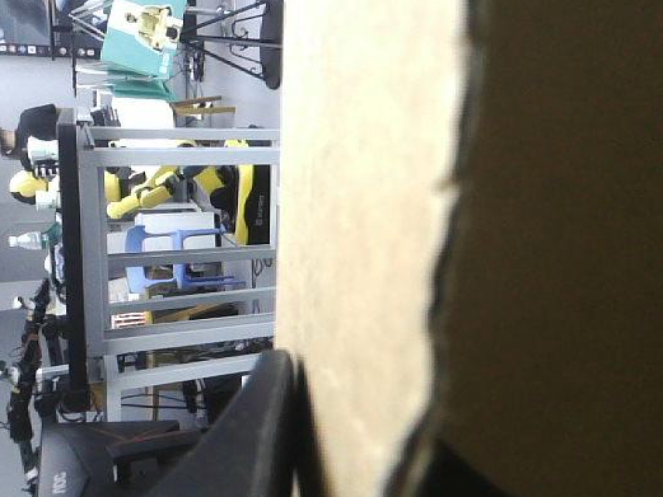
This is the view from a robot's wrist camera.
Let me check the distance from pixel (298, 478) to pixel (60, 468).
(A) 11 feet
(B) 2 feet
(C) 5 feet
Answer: C
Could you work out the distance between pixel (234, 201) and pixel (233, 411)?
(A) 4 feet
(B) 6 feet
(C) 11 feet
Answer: C
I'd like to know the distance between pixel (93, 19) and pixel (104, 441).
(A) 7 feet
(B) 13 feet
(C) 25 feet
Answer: A
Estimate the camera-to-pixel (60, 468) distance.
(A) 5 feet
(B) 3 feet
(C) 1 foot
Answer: A
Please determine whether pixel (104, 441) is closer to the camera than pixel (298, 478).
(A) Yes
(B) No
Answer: B
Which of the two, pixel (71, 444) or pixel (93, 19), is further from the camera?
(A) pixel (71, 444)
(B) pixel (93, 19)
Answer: B
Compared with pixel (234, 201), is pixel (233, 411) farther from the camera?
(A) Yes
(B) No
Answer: B
